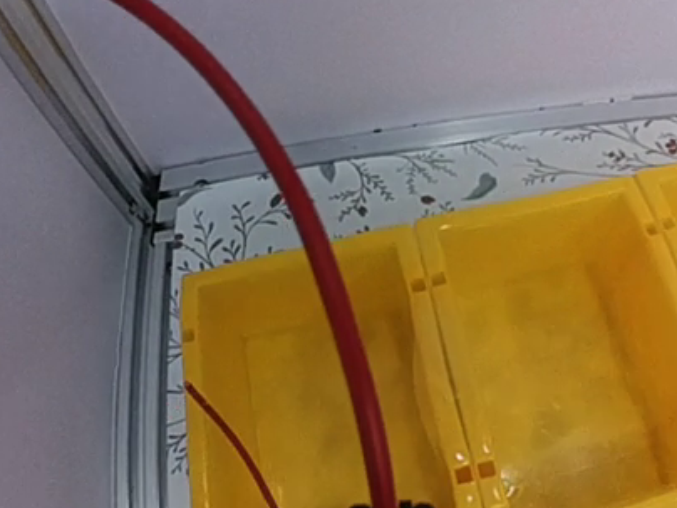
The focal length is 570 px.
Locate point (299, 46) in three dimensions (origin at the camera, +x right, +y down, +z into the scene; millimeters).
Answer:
(-27, -134, 353)

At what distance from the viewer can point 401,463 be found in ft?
0.961

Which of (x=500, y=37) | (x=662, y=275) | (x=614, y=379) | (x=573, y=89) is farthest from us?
(x=573, y=89)

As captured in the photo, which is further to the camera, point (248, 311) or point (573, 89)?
point (573, 89)

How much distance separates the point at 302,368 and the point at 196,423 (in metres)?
0.092

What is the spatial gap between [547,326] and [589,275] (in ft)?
0.138

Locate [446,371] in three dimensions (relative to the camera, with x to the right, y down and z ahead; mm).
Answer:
(46, 51, 240)

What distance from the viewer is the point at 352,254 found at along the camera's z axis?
276 mm

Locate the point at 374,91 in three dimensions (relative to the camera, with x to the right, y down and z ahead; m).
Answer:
(0.025, -0.115, 0.394)

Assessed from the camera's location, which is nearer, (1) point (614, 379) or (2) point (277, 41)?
(1) point (614, 379)

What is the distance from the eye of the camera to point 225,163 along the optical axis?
43.8cm

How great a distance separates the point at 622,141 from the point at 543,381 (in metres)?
0.191

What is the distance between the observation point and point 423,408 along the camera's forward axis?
0.848 ft

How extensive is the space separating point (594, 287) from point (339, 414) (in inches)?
6.61

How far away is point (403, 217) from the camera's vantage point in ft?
1.217

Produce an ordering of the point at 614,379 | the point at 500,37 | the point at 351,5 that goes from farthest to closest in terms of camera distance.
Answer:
the point at 500,37 → the point at 351,5 → the point at 614,379

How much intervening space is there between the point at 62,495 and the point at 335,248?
0.738ft

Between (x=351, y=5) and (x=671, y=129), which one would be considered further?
(x=671, y=129)

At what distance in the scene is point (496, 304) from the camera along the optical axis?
1.072 feet

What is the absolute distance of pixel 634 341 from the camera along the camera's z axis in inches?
11.33

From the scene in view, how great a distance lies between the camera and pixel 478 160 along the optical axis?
38.2 centimetres

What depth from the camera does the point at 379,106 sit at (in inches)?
16.07

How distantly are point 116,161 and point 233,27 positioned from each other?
14.1 centimetres
